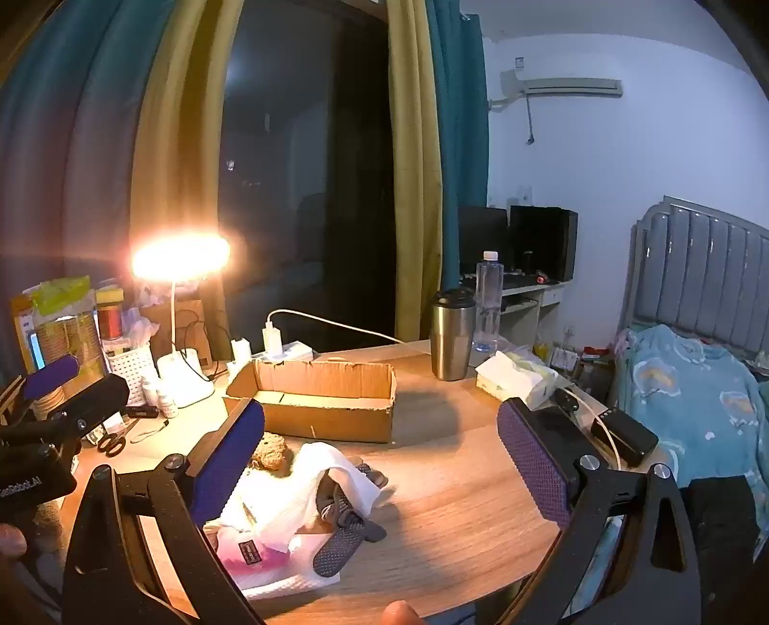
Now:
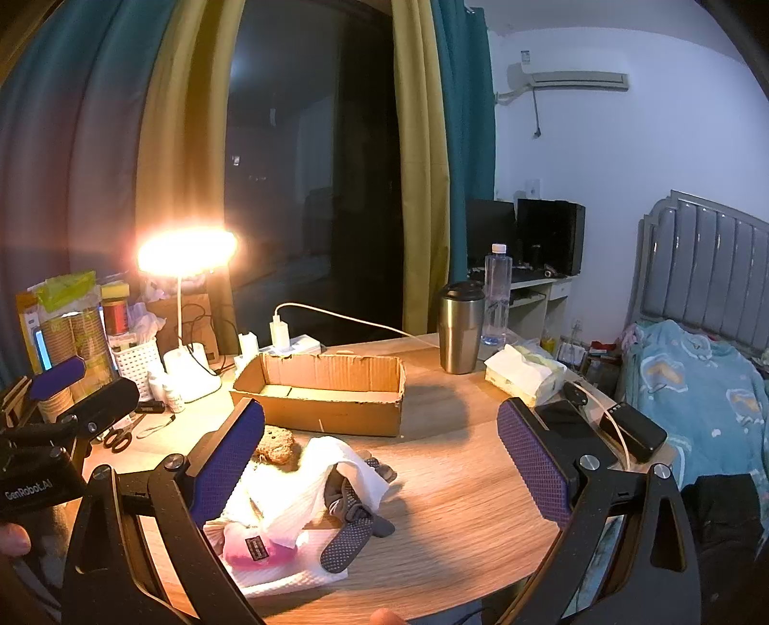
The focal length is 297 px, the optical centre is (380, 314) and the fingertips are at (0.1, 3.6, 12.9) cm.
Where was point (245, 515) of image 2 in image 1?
[238, 520]
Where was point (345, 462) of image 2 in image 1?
[336, 468]
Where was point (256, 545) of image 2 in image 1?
[250, 550]
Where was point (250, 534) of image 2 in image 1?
[243, 539]
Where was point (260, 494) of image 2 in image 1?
[253, 500]
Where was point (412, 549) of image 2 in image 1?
[404, 554]
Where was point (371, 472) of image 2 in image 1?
[362, 478]
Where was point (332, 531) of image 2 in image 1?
[324, 536]
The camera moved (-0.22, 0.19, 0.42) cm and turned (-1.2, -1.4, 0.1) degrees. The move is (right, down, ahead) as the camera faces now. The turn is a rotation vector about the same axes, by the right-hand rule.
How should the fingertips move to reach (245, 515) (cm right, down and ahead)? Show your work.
In image 1: (238, 520)
Lens distortion: too large to triangulate
Depth by eye ≈ 23.1 cm
Right of the camera ≈ -14.0 cm
Down from the camera ≈ 20.8 cm
Offset = (right, down, depth) − fingertips = (-14.0, 20.8, 23.1) − (0.1, 3.6, 12.9) = (-14.1, 17.2, 10.2) cm
Between the fingers? no
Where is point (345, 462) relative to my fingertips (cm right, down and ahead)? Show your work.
In image 1: (336, 468)
Lens distortion: too large to triangulate
Depth by eye ≈ 26.1 cm
Right of the camera ≈ -3.4 cm
Down from the camera ≈ 14.4 cm
Offset = (right, down, depth) − fingertips = (-3.4, 14.4, 26.1) − (0.1, 3.6, 12.9) = (-3.5, 10.8, 13.2) cm
Between the fingers? no
